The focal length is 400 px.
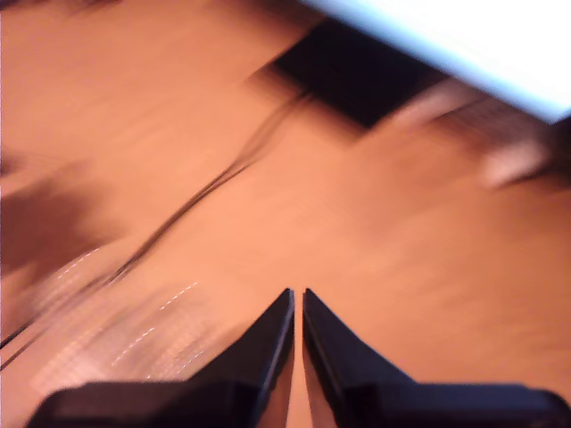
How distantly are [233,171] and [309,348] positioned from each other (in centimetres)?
39.3

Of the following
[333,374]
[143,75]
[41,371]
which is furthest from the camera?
[143,75]

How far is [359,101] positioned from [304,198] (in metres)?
0.17

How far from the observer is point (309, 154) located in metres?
0.50

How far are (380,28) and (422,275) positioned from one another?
0.27 metres

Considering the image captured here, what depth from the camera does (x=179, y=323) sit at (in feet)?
1.26

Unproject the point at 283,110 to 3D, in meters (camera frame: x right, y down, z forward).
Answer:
(-0.010, -0.138, 0.537)

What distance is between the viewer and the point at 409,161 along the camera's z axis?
0.50m

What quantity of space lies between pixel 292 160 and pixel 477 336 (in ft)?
0.90

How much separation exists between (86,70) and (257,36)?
24.8cm

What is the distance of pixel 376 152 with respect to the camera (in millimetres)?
502

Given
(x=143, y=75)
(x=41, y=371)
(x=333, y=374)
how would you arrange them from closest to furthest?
(x=333, y=374)
(x=41, y=371)
(x=143, y=75)

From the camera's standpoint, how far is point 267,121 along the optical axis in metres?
0.53

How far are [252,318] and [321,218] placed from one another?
0.13 metres

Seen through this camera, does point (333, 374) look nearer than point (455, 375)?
Yes

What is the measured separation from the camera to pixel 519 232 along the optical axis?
447mm

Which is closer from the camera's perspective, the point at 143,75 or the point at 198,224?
the point at 198,224

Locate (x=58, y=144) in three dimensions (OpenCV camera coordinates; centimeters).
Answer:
(-28.3, -8.4, 49.8)

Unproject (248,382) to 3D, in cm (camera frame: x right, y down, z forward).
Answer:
(-0.8, 3.2, 7.7)

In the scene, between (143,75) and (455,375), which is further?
(143,75)

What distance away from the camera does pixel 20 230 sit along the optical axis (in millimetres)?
433

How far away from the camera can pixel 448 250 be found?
0.43 meters

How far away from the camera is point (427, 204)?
463 millimetres
